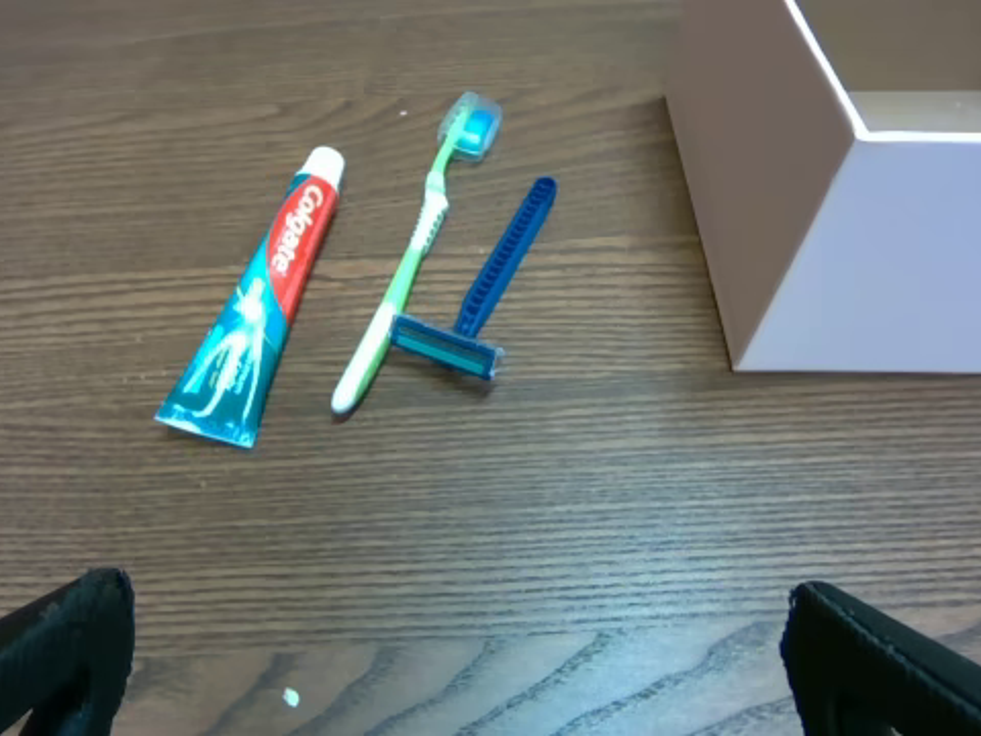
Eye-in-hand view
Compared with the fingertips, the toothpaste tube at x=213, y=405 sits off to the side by 8.8 cm left.
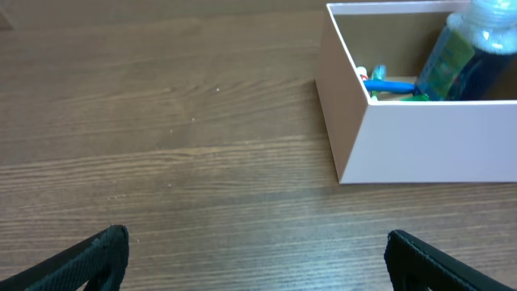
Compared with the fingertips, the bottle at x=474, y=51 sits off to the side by 21.1 cm right.
